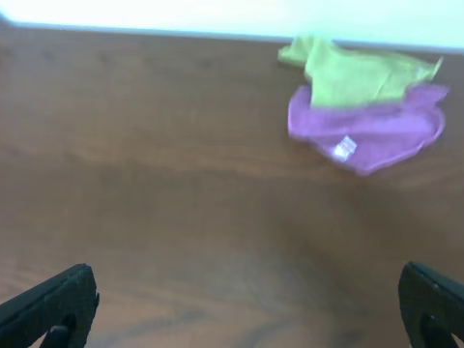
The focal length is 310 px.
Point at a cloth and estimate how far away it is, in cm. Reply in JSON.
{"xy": [368, 136], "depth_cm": 43.2}
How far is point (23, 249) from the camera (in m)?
0.356
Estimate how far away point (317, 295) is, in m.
0.329
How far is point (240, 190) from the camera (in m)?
0.407
